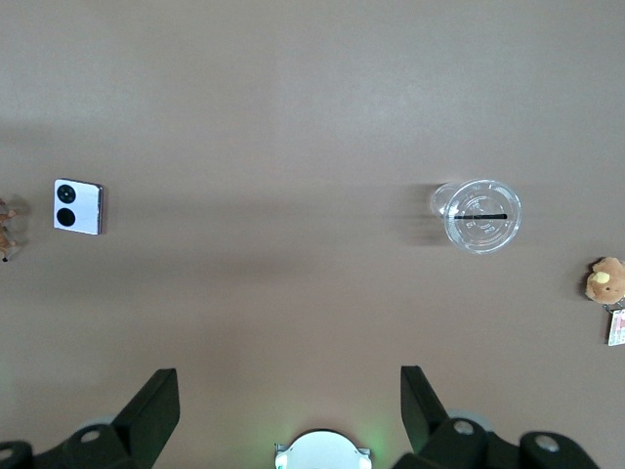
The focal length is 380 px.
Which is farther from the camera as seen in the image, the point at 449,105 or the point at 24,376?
the point at 24,376

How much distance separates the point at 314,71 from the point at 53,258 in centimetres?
55.8

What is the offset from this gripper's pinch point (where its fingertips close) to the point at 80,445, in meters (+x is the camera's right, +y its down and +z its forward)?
(-0.051, -0.004, -0.065)

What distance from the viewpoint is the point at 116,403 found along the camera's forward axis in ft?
2.41

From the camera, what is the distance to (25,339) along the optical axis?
2.324 ft

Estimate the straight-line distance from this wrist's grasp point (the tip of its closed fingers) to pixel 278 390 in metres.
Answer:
0.60

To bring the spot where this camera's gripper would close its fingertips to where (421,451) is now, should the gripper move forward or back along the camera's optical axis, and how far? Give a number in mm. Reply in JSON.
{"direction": "back", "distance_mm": 68}

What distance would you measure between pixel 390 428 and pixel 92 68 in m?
0.82

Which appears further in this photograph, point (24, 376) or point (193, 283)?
point (24, 376)

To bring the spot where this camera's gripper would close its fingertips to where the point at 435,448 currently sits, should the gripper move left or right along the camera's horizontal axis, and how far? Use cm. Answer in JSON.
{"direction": "right", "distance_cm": 4.1}

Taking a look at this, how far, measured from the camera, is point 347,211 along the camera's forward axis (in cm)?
63.0

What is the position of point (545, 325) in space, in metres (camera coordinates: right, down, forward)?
(0.409, 0.159, 0.665)

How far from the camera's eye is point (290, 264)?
65.5cm

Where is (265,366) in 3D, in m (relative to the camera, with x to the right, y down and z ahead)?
(-0.093, 0.244, 0.704)

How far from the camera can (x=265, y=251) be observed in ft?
2.14

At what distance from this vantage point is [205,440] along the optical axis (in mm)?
747

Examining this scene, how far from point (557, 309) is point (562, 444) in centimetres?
67.6

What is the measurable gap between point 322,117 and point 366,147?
3.30 inches

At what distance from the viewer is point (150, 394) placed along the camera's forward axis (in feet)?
0.41

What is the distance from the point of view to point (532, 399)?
700 mm

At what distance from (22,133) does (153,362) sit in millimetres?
454

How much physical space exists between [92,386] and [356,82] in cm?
74.1

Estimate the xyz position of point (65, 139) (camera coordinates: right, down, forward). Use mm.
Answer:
(-411, -160, 618)

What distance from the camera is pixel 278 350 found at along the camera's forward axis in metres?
0.69

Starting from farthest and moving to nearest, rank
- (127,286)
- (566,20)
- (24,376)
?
(24,376), (127,286), (566,20)

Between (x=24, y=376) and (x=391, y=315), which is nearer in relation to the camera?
(x=391, y=315)

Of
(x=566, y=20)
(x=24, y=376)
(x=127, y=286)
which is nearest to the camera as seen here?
(x=566, y=20)
